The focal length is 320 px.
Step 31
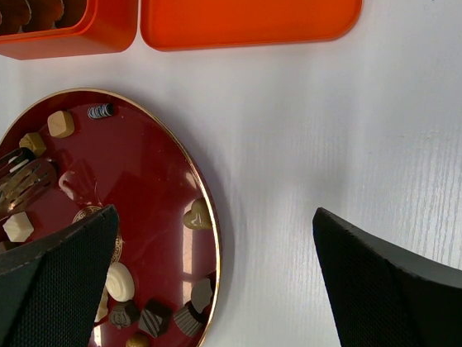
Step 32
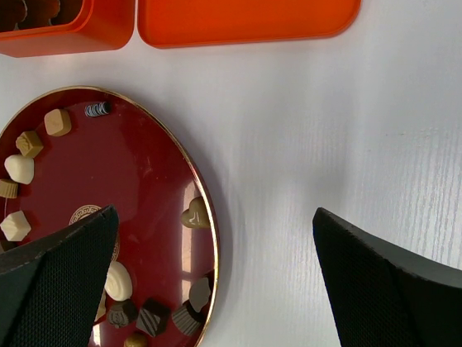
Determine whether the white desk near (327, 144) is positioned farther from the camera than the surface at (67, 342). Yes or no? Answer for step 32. Yes.
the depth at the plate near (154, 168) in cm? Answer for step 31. 30.0 centimeters.
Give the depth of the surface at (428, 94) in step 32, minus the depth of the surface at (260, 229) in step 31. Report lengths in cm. -5.0 centimeters.
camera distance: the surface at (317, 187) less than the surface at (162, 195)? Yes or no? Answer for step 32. Yes.
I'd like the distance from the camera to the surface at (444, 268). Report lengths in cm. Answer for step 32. 8.2 centimeters.
